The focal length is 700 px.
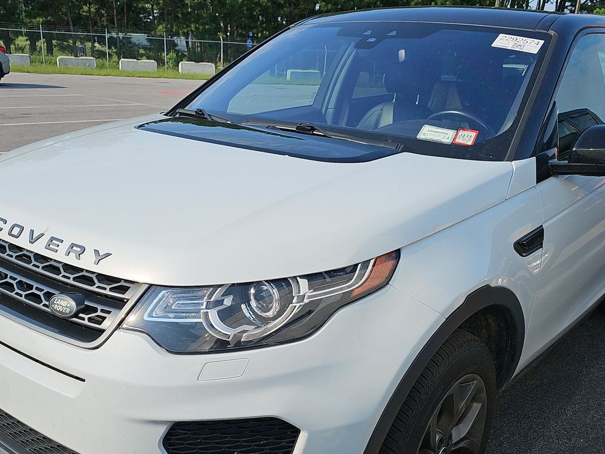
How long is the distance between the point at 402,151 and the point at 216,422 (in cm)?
127

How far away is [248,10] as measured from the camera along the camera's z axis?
2026 inches

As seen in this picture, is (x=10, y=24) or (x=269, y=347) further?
(x=10, y=24)

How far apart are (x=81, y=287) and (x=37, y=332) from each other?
0.56 ft

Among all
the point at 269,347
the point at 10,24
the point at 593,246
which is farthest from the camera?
the point at 10,24

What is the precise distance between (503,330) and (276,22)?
52658 mm

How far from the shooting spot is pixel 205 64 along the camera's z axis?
128 ft

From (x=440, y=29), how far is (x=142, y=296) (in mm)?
2086

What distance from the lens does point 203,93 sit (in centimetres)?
354

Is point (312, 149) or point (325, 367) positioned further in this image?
point (312, 149)

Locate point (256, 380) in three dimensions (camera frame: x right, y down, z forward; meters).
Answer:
(-0.11, 0.37, 1.67)

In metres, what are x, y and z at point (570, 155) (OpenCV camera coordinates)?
(1.01, -0.26, 2.70)

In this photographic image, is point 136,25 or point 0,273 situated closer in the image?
point 0,273

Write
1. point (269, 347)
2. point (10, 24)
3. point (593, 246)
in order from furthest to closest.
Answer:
1. point (10, 24)
2. point (593, 246)
3. point (269, 347)

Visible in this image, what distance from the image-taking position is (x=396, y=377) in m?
1.83

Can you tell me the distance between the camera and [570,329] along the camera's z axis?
3246 millimetres

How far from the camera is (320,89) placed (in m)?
3.37

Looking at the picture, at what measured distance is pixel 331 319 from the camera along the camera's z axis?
175cm

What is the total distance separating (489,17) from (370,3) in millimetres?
52937

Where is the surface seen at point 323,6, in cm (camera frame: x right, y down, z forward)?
(152, -1602, 5291)

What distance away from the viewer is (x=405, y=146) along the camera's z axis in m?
2.61

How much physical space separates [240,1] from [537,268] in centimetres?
5096

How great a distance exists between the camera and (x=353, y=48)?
339cm
